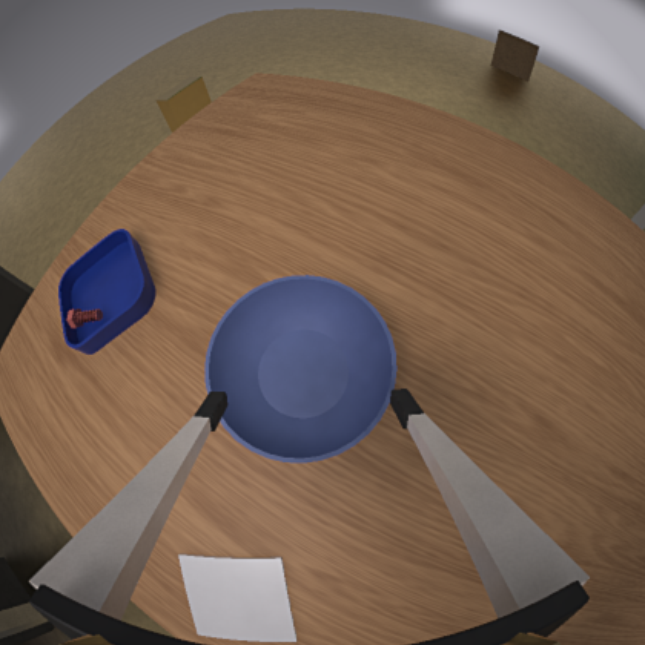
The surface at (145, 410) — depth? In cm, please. 21.8 cm.
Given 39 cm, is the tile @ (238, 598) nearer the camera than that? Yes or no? Yes.
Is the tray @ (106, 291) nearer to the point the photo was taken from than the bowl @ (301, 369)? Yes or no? No.
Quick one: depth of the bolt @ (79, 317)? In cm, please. 23.5 cm.
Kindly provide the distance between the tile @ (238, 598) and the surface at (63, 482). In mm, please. 200 mm.
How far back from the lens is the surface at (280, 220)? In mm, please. 279 mm.
